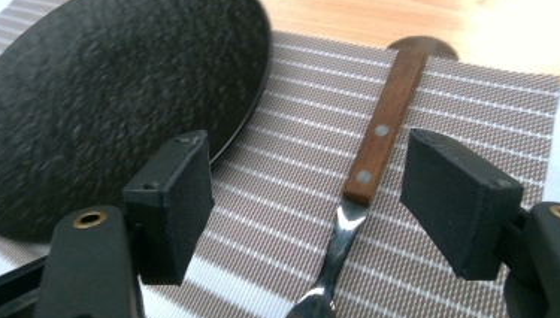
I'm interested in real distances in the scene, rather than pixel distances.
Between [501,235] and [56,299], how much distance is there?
0.09 meters

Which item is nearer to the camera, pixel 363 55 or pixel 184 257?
pixel 184 257

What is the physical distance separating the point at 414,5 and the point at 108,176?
9.27 inches

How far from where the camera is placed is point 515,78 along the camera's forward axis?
165mm

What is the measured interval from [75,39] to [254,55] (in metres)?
0.15

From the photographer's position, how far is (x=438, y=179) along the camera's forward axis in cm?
8.7

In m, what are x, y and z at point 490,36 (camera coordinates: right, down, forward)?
(0.137, -0.080, 0.208)

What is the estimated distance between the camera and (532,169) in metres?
0.14

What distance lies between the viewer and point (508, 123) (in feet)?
0.51

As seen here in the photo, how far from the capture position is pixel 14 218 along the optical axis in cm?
16.8

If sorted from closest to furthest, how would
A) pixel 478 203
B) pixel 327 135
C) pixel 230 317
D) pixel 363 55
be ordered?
pixel 478 203
pixel 230 317
pixel 327 135
pixel 363 55

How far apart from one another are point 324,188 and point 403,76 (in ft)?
0.23

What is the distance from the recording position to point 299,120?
0.599 ft

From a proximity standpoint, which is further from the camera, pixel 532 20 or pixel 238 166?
pixel 532 20

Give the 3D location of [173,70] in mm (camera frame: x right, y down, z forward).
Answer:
(-68, -57, 209)

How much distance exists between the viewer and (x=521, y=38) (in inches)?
7.95

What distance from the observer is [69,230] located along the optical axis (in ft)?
0.22

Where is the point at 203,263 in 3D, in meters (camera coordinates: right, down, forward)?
(-0.036, 0.050, 0.156)

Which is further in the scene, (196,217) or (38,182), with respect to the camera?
(38,182)

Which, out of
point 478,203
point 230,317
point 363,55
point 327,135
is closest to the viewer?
point 478,203

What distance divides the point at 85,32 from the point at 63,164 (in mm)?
113

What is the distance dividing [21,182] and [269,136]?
14.4cm

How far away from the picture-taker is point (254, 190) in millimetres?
168
